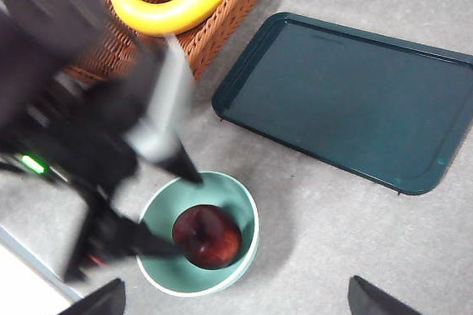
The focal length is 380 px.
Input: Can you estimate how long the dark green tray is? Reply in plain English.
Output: 266 millimetres, roughly.
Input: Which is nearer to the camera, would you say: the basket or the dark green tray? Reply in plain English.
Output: The closer one is the dark green tray.
